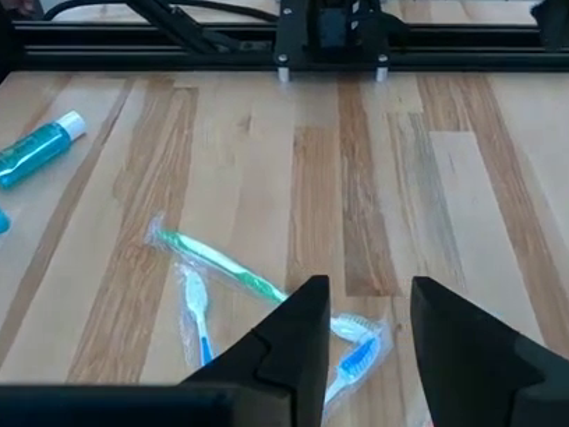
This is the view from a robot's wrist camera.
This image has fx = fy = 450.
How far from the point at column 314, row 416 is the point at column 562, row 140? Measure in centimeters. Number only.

43.8

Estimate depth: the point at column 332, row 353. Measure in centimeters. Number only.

29.1

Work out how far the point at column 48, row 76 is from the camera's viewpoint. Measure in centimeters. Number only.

52.0

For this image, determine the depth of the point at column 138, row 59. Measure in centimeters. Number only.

51.1

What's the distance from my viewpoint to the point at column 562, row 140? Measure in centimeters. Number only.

41.1

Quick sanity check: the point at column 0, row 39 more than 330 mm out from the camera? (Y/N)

Y

